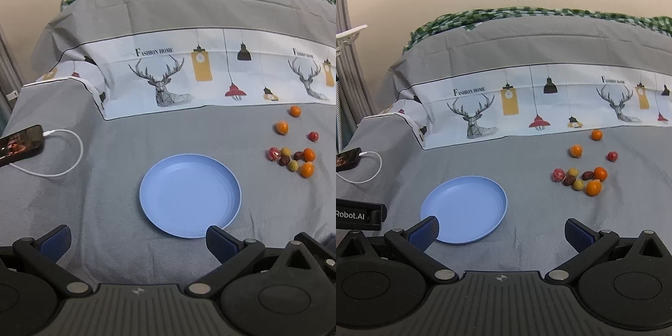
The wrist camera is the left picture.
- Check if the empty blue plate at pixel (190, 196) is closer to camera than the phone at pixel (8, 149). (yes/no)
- No.
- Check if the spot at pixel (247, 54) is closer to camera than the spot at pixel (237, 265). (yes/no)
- No.
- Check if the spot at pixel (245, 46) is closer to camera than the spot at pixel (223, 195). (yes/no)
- No.
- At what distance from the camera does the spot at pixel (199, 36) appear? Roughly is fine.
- 24 in.
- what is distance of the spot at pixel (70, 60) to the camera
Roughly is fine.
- 23 in.
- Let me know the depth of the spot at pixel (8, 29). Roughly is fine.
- 24 in.
